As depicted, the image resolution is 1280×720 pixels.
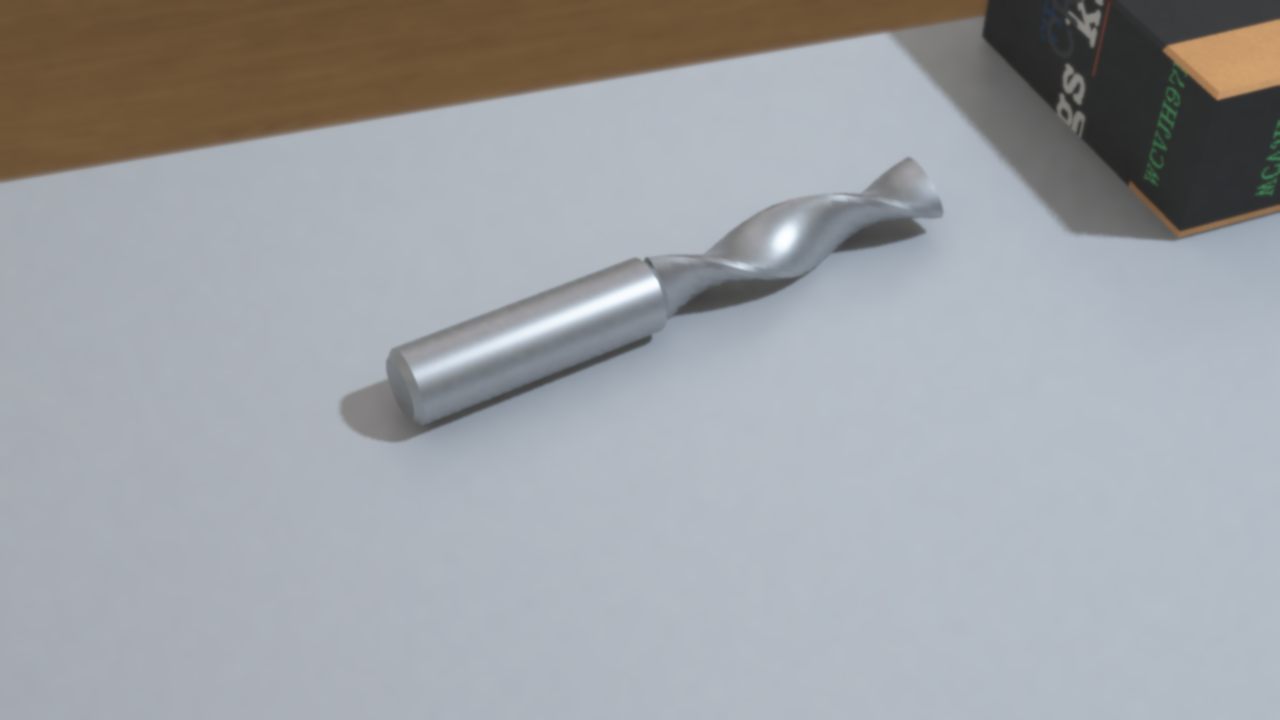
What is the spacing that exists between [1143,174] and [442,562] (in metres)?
0.144

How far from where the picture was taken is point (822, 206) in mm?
283

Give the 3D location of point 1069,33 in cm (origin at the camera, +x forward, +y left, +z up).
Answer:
(30.9, -7.9, 6.0)

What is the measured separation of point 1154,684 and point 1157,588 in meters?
0.017

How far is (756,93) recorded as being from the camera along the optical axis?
32.7 cm

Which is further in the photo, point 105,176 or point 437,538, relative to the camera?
point 105,176

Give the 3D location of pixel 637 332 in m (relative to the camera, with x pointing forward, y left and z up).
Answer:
(0.269, 0.000, 0.004)

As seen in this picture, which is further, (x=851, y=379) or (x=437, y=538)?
(x=851, y=379)

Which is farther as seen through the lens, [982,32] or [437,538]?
[982,32]

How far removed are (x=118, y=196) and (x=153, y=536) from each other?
8.3 centimetres

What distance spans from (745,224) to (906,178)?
1.22 inches

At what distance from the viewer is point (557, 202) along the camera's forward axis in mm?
302

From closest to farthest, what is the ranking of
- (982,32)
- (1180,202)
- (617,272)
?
(617,272) < (1180,202) < (982,32)

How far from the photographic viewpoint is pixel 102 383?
268mm

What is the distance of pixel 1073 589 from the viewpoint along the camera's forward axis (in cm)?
23.8

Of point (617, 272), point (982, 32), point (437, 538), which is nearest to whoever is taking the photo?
point (437, 538)

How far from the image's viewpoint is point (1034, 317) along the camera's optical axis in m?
0.280

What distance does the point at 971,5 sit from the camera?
6.481 ft

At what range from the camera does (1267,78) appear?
0.908 feet

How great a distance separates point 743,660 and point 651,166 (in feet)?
0.367

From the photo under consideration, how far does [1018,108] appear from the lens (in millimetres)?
323

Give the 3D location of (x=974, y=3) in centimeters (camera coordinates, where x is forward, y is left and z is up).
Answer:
(197.9, -39.2, 41.8)

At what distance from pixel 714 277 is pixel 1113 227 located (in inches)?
2.97
